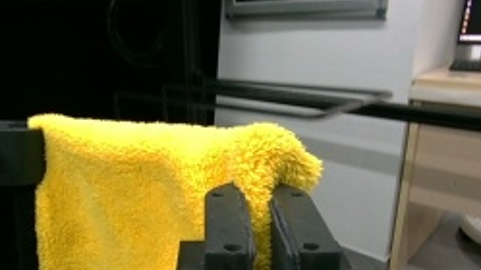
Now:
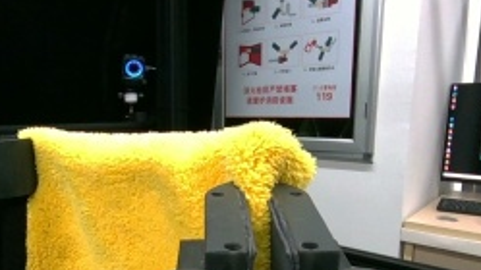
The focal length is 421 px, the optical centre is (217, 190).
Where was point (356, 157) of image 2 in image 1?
[369, 14]
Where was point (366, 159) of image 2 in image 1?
[379, 15]
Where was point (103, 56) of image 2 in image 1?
out of view
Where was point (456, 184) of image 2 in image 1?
[474, 48]
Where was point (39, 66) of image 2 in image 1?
out of view
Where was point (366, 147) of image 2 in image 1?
[379, 2]
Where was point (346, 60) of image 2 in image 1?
out of view
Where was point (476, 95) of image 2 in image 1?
out of view
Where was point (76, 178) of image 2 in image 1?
moved
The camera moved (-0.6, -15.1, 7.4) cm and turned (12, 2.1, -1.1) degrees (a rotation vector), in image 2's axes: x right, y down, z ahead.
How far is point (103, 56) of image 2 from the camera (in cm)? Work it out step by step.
In image 1: out of view, so can't triangulate
Depth ≈ 133.6 cm
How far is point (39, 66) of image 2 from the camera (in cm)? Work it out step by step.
In image 1: out of view, so can't triangulate
Depth ≈ 119.2 cm
